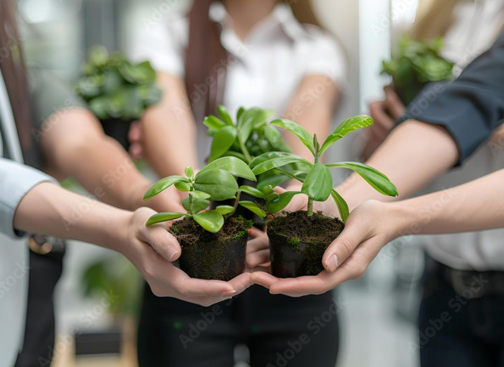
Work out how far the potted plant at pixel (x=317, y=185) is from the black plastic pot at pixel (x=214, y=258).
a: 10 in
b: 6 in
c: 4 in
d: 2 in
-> b: 6 in
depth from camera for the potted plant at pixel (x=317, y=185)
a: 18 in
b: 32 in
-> b: 32 in
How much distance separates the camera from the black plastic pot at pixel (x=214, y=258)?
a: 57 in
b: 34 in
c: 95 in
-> b: 34 in
